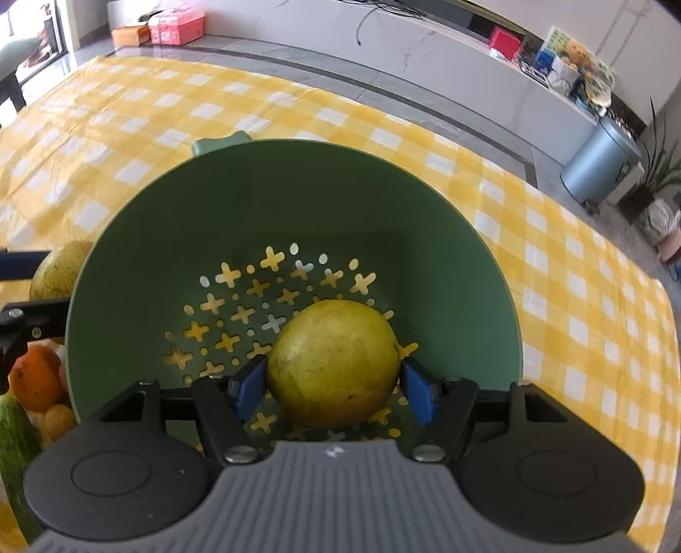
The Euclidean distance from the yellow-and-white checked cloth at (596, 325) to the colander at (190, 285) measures 14.2 inches.
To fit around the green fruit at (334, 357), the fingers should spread 2.2 inches.
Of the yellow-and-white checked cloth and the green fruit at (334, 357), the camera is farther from the yellow-and-white checked cloth.
